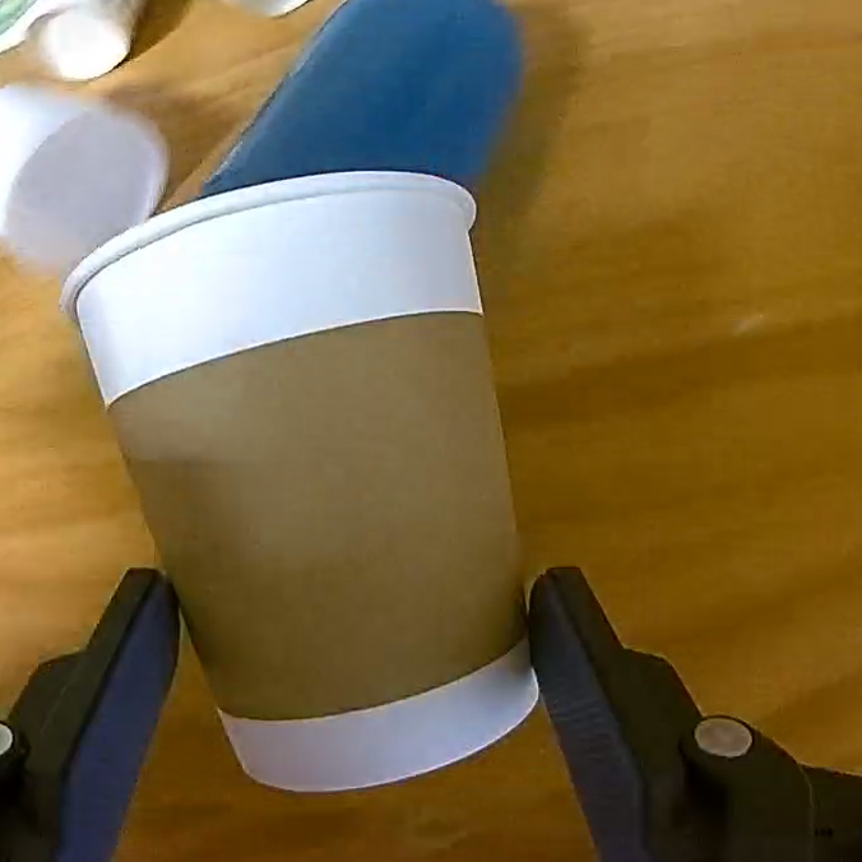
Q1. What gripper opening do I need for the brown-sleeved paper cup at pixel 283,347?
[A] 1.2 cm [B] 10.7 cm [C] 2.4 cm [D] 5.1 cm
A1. [D] 5.1 cm

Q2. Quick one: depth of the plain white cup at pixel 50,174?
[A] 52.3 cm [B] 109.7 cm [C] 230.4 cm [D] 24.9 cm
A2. [D] 24.9 cm

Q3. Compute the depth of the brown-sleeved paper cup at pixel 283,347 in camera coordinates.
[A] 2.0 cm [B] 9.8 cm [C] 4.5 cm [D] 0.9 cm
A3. [B] 9.8 cm

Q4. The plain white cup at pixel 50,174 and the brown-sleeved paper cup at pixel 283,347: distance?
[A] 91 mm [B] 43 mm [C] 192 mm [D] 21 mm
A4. [C] 192 mm

